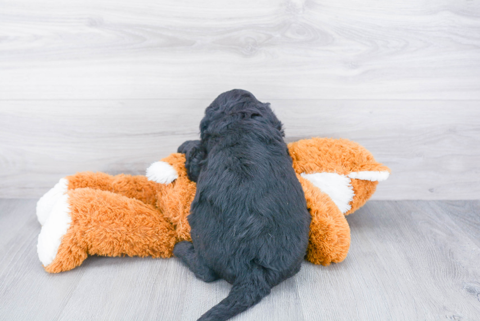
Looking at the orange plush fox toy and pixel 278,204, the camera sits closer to pixel 278,204.
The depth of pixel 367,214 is 89.2 centimetres.
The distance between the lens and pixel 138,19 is 83.8 centimetres.
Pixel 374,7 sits 83.3 centimetres from the camera.
